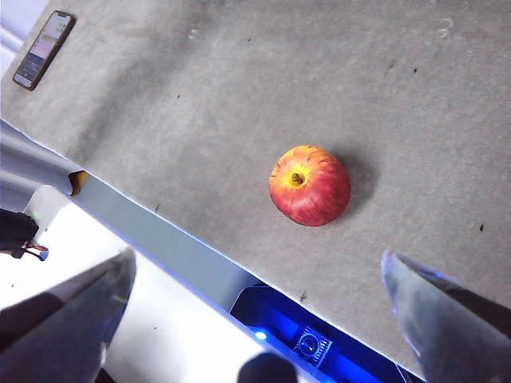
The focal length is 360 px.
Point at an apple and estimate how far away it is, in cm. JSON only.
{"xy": [310, 185], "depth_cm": 30.1}
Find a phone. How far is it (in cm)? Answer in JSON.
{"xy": [45, 50], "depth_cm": 67.6}
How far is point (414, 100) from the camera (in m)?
0.350
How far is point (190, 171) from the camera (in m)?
0.447
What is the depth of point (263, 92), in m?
0.434
